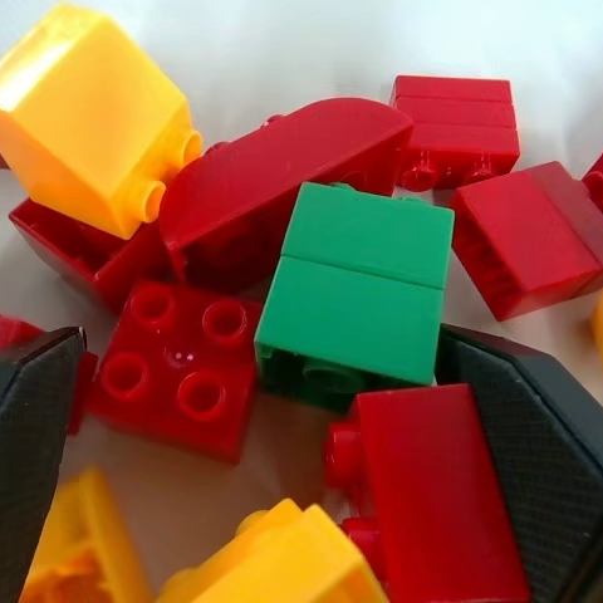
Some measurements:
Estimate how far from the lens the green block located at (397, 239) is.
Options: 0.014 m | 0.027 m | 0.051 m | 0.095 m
0.095 m
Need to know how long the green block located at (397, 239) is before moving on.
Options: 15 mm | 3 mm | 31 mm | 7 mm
31 mm
